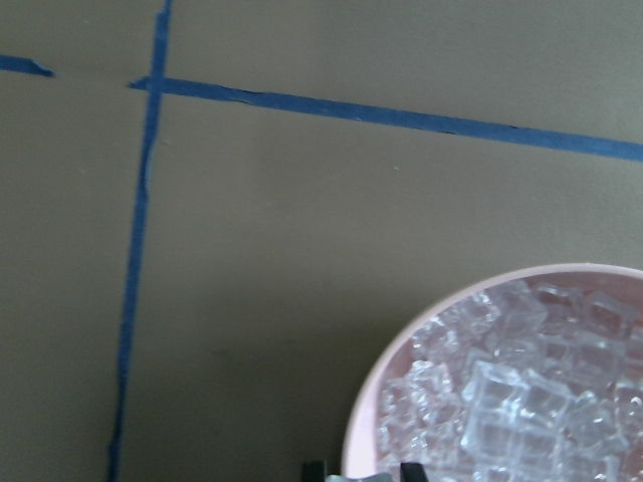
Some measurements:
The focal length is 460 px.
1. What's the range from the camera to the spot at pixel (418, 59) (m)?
0.287 metres
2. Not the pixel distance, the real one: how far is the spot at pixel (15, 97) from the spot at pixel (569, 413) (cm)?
40.2 centimetres
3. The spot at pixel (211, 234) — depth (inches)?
12.4 inches
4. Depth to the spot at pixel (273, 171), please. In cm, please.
30.5 centimetres
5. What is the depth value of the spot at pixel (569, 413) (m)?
0.242 metres
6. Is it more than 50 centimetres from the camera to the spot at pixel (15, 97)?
No
